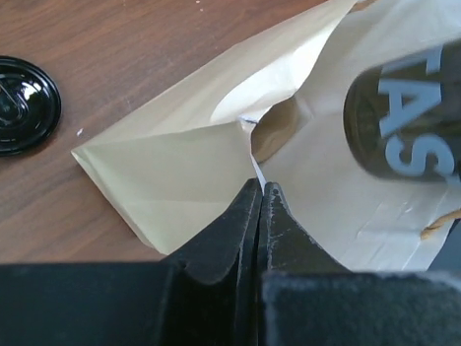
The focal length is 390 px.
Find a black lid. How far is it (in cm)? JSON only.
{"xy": [13, 106], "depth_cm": 34.8}
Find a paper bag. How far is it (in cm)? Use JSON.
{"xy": [172, 165], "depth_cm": 19.3}
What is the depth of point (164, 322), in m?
0.032
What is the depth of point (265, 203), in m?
0.117
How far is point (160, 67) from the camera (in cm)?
42.3
